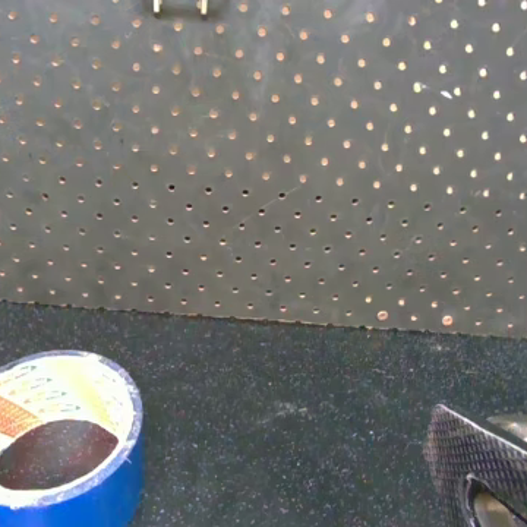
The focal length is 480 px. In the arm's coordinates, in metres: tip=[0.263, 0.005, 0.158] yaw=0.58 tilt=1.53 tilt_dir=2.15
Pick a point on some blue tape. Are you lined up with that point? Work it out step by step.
Blue tape: pixel (57, 438)
Spot straight below the gripper: below the picture
Gap right in the picture ≈ -0.078 m
Gap up in the picture ≈ 0.114 m
Picture right, in the arm's axes = (cos(yaw), sin(yaw)) = (cos(0.58), sin(0.58)) = (0.836, 0.548)
Picture up, in the arm's axes = (-sin(yaw), cos(yaw)) = (-0.548, 0.836)
Move = gap right × picture right + gap up × picture up = -0.078 × (0.836, 0.548) + 0.114 × (-0.548, 0.836) = (-0.128, 0.053) m
Goal = tip + move = (0.263, 0.005) + (-0.128, 0.053) = (0.135, 0.058) m
Distance to move = √((-0.128)² + 0.053²) = 0.139 m
Lined up (within 0.02 m)? 0.139 ≥ 0.02, so no
